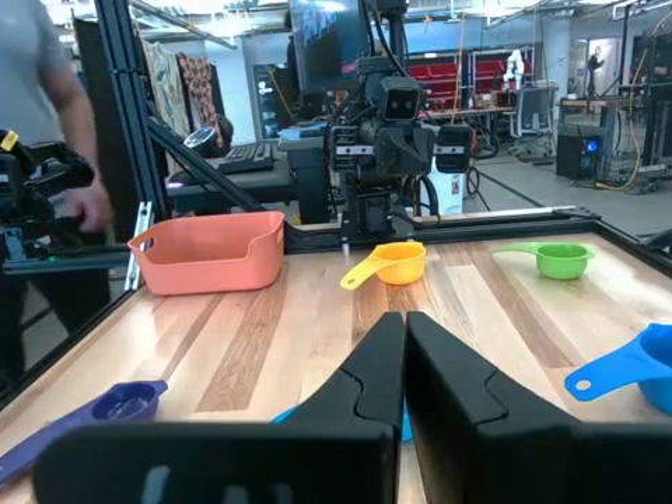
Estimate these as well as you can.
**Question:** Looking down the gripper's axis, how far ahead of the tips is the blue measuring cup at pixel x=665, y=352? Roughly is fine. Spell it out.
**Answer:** twenty-two centimetres

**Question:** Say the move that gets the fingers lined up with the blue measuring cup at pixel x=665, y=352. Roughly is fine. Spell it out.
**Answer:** right: twenty-four centimetres / down: fifteen centimetres

